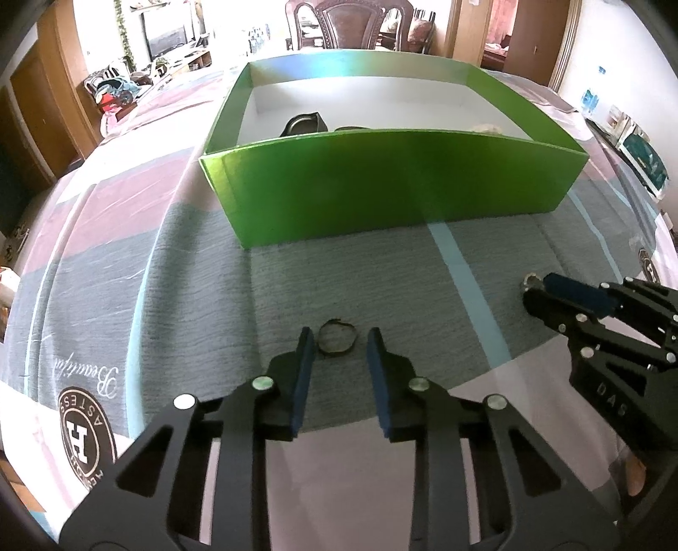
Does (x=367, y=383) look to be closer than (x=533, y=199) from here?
Yes

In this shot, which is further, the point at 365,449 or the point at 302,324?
the point at 302,324

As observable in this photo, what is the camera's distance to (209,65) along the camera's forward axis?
3023mm

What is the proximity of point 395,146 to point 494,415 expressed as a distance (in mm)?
114

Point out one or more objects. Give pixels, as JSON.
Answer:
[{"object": "dark ring", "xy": [338, 337]}]

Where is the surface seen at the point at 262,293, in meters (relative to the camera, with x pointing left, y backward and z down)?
(0.044, -0.142, 0.013)

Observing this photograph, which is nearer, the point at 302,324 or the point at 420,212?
the point at 302,324

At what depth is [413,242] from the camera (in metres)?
0.161

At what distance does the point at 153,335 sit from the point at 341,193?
0.133m

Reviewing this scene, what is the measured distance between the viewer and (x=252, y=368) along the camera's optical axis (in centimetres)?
12.0

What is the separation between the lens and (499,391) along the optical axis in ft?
0.364

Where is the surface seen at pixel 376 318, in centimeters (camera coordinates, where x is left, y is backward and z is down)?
(-1.9, -13.5, 2.6)

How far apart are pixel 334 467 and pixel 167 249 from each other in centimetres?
15.9

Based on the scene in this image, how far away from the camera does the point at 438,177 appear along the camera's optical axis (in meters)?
0.132

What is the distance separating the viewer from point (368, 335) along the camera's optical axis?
0.426 ft

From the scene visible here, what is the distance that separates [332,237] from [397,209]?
0.044 m

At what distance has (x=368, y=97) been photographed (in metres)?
0.257

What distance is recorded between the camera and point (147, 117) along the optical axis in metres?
0.311
